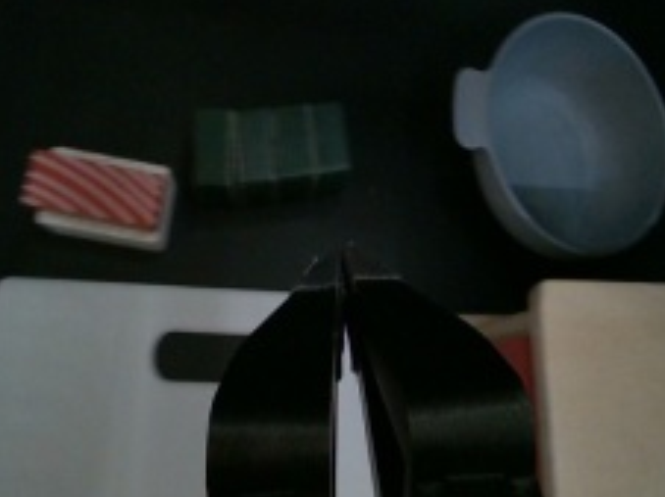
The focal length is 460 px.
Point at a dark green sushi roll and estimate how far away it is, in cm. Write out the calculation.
Pixel: (266, 148)
Edge pixels: (197, 158), (349, 149)
Size in the image = √((349 - 197)² + (158 - 149)²) = 152 px
Real size ≈ 9.6 cm
Depth = focal length · real size / size in the image = 460 · 9.6 / 152 = 29.1 cm
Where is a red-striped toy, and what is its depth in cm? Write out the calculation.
Pixel: (98, 195)
Edge pixels: (25, 182), (172, 212)
Size in the image = √((172 - 25)² + (212 - 182)²) = 150 px
Real size ≈ 9.0 cm
Depth = focal length · real size / size in the image = 460 · 9.0 / 150 = 27.6 cm
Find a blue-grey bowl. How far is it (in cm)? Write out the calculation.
Pixel: (569, 124)
Edge pixels: (490, 201), (651, 77)
Size in the image = √((651 - 490)² + (201 - 77)²) = 203 px
Real size ≈ 13.7 cm
Depth = focal length · real size / size in the image = 460 · 13.7 / 203 = 31.0 cm
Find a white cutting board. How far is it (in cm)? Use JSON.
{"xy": [107, 413], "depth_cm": 27.6}
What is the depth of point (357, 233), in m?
0.313
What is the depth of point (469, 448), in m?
0.070
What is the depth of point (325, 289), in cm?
11.2
